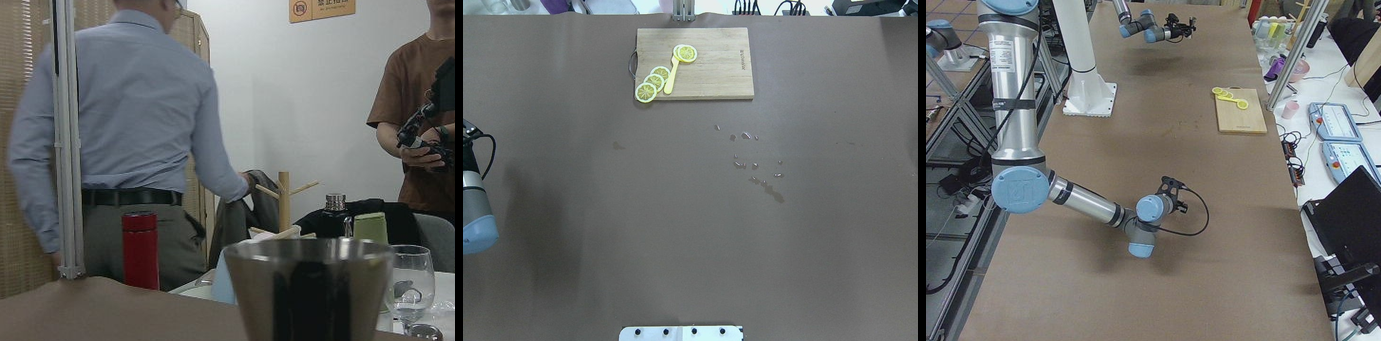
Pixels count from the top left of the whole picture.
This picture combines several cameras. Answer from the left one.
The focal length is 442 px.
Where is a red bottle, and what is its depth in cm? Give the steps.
Position in the image: (140, 248)
Edges: (123, 252), (158, 250)
Span in the image = sqrt((158 - 123)^2 + (252 - 250)^2) = 35 px
True span: about 6.2 cm
Depth = focal length * true span / span in the image = 442 * 6.2 / 35 = 78.3 cm
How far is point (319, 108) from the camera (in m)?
2.616
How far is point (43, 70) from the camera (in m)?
1.026
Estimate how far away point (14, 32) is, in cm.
119.9
